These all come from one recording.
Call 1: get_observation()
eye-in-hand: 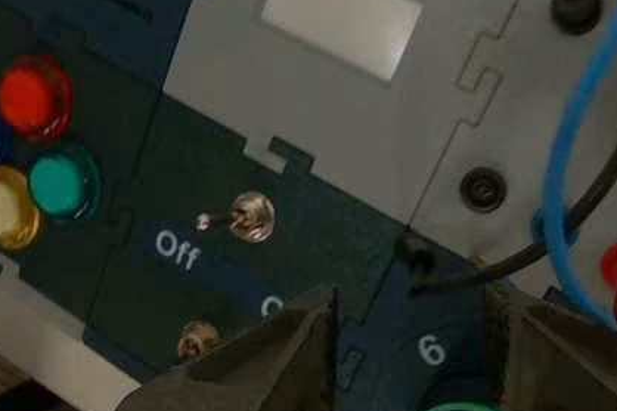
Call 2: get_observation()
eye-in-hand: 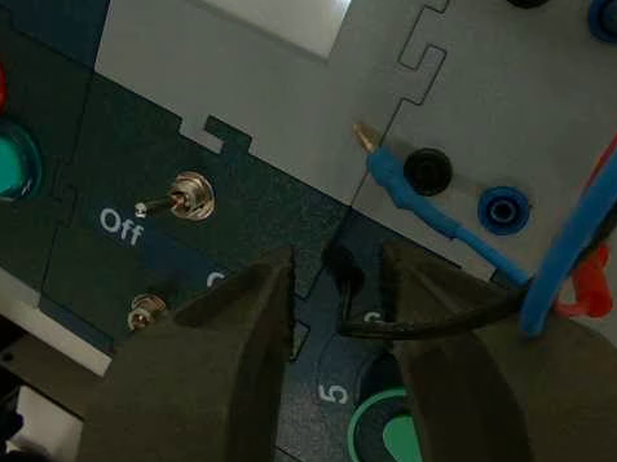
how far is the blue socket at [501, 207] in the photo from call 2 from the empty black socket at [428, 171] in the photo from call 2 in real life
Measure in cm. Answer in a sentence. The distance of the empty black socket at [428, 171] in the photo from call 2 from the blue socket at [501, 207] in the photo from call 2 is about 2 cm.
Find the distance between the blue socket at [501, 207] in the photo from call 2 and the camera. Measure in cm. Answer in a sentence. The range from the camera to the blue socket at [501, 207] in the photo from call 2 is 15 cm.
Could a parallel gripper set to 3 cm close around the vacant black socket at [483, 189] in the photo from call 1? yes
